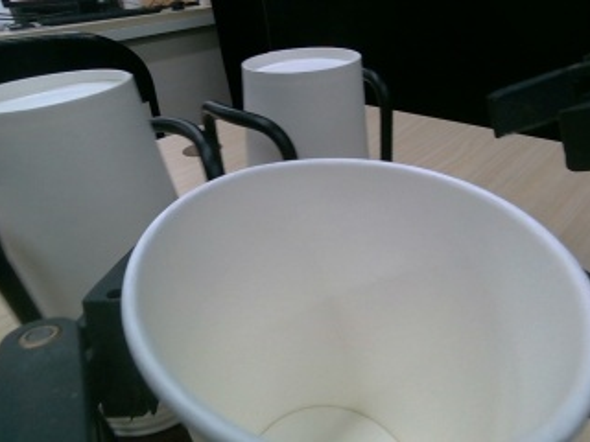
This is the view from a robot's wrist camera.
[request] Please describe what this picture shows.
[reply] The picture shows an open, empty cup in the foreground between dark gripper parts, with two upside-down cups and bent black rods behind it on a table.
[request] Does the surface at x=32, y=260 sit beyond the 27 cm mark from the camera? (yes/no)
[reply] no
[request] Give the depth of the surface at x=349, y=356 relative to the camera. [cm]
[reply] 12 cm
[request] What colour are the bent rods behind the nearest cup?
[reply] The bent rods are black.
[request] I want to know how far the single white paper cup located at x=362, y=304 is from the surface at x=318, y=245. [cm]
[reply] 2 cm
[request] Looking at this photo, what's the depth of the single white paper cup located at x=362, y=304 in cm?
[reply] 11 cm
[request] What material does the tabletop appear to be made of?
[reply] The tabletop appears to be made of wood or a wood-effect laminate.
